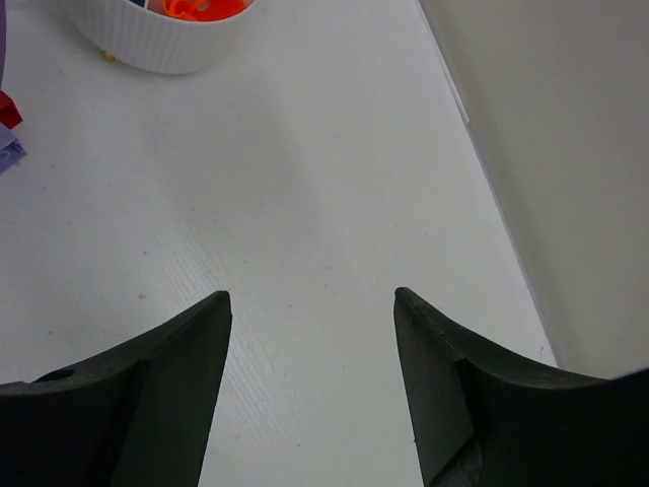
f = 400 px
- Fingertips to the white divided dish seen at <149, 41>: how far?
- 23.7 cm
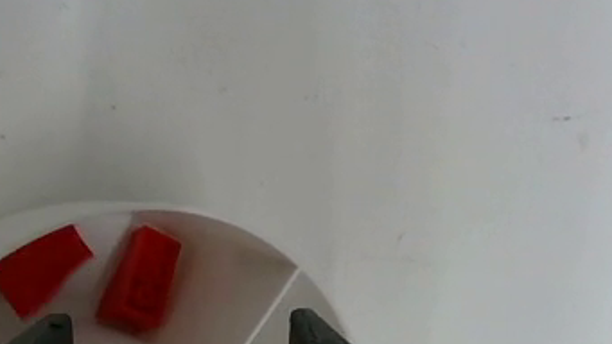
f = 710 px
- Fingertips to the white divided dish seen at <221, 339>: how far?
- 6.0 cm
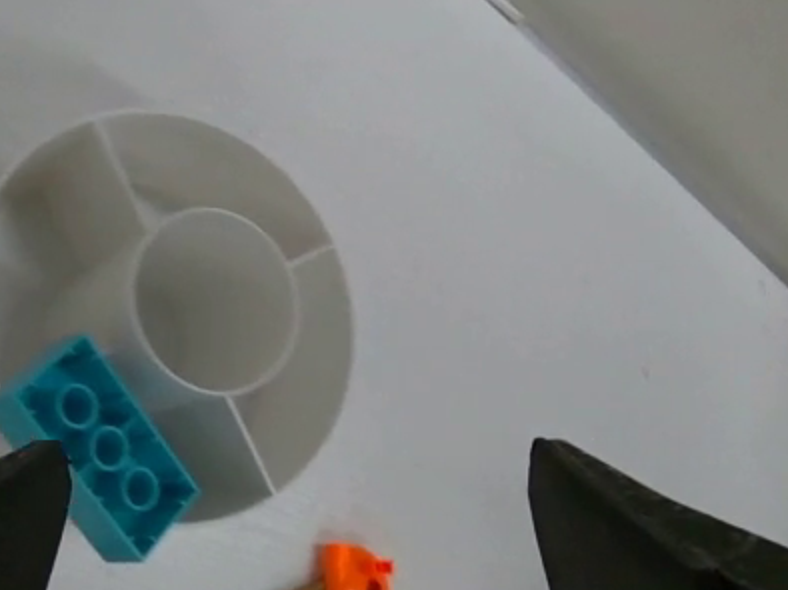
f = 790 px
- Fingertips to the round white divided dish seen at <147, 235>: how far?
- 12.3 cm
